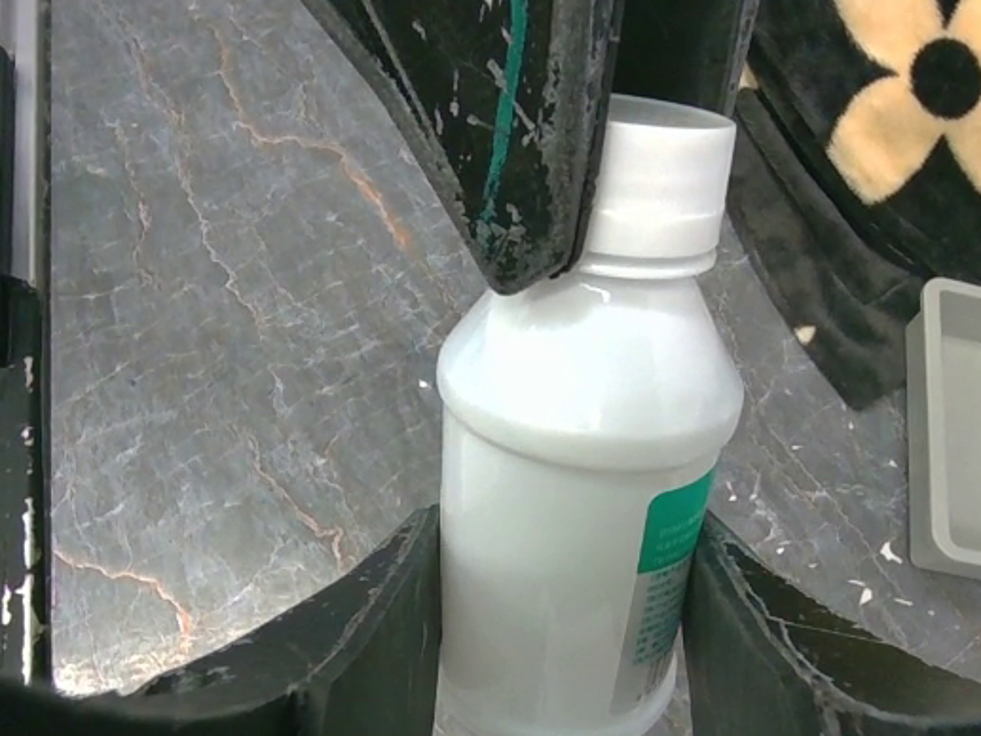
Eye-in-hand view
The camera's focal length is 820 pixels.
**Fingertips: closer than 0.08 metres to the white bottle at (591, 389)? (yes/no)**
Yes.

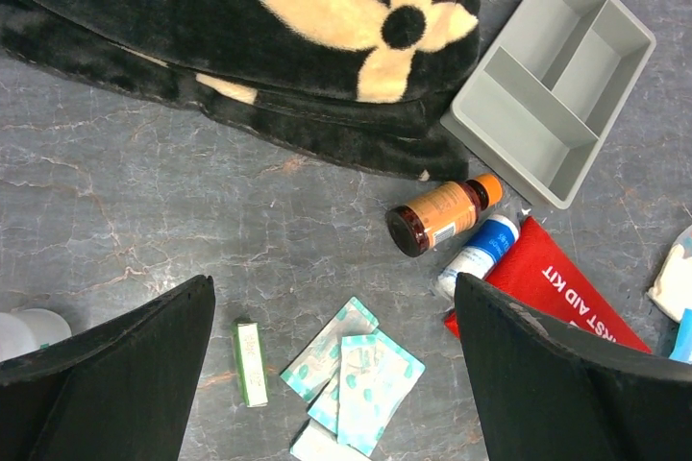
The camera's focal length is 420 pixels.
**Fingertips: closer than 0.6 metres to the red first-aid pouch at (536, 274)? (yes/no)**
Yes.

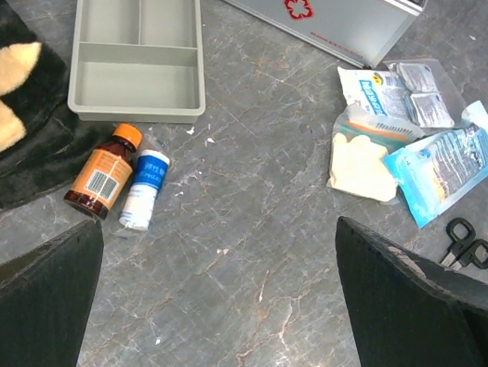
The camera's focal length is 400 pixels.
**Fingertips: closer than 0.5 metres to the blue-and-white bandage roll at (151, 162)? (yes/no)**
Yes.

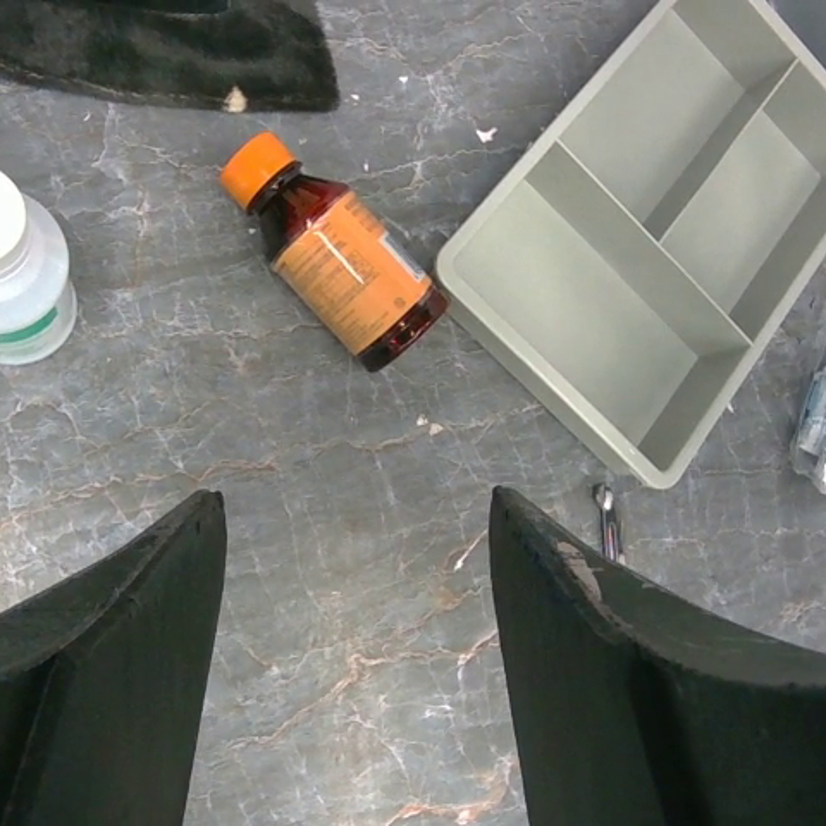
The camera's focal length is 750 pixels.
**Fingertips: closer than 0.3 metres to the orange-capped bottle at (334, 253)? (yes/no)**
Yes.

